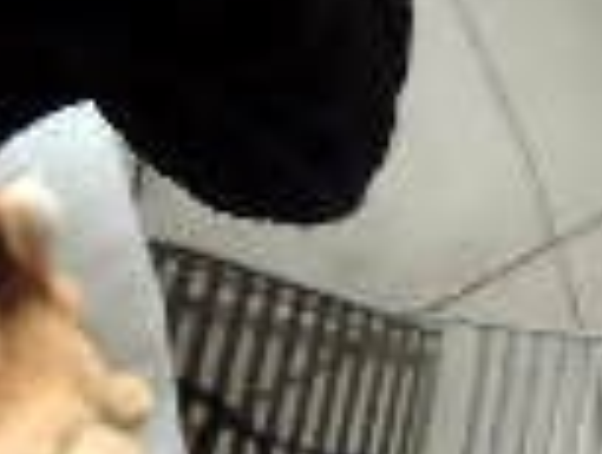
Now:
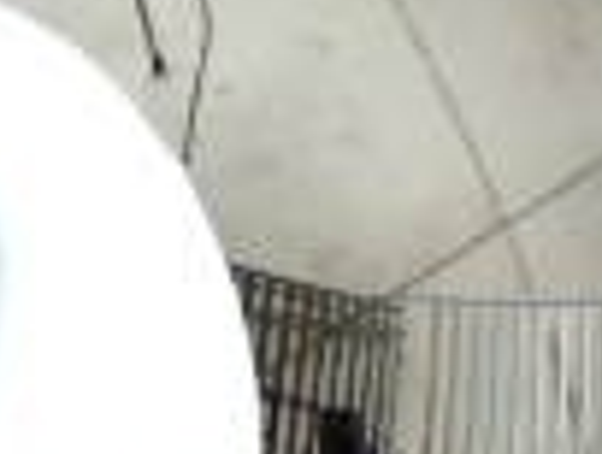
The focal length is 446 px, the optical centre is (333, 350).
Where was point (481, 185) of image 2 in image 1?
[532, 196]
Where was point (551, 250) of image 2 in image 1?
[599, 274]
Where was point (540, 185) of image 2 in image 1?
[592, 203]
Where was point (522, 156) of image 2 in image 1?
[573, 169]
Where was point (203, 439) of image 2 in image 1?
out of view
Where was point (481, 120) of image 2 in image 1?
[534, 126]
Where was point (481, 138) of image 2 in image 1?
[533, 146]
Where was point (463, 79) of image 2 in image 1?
[518, 80]
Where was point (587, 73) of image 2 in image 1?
out of view
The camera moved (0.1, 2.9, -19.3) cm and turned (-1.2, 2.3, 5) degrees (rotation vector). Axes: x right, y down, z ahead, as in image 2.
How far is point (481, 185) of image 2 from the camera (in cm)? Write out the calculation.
Same point in image 1: (532, 196)
Lens distortion: too large to triangulate
Estimated depth ≈ 158.3 cm
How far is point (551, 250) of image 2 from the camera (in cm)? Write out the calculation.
Same point in image 1: (599, 274)
Lens distortion: too large to triangulate
Estimated depth ≈ 179.1 cm
